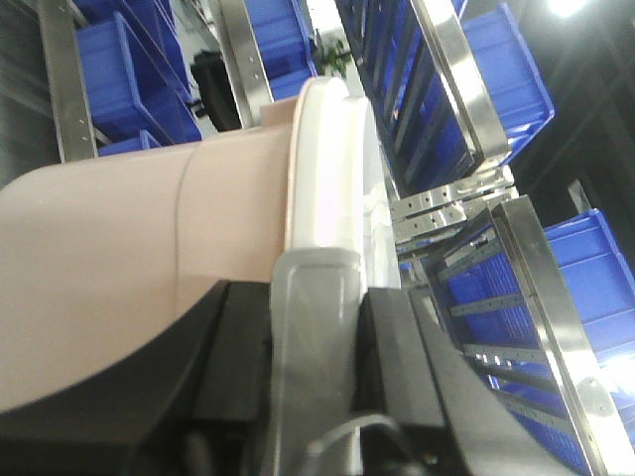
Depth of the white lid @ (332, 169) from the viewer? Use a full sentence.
The white lid @ (332, 169) is at a depth of 121 millimetres.
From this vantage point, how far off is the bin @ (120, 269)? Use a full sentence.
The camera's distance to the bin @ (120, 269) comes out to 139 millimetres.
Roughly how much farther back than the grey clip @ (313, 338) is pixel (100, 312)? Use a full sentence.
The depth gap between the grey clip @ (313, 338) and the farther pixel (100, 312) is 39 millimetres.
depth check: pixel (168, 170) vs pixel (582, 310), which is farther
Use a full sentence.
Checking pixel (168, 170) against pixel (582, 310), the farther from the camera turns out to be pixel (582, 310).
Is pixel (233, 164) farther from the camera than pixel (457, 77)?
no
